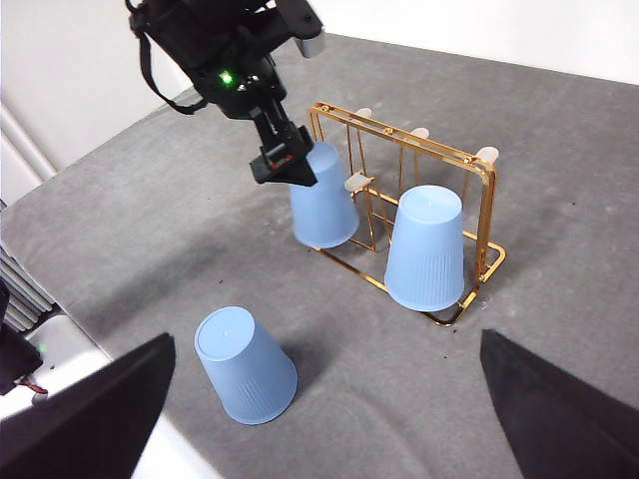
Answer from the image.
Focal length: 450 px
Q: Which is farther from the spot the photo was taken from, the spot at column 392, row 16 or the spot at column 348, row 200?
A: the spot at column 392, row 16
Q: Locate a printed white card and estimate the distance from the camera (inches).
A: not in frame
Q: Find the cupholder. Give the pixel, then the depth in inches.
A: column 399, row 140, 17in
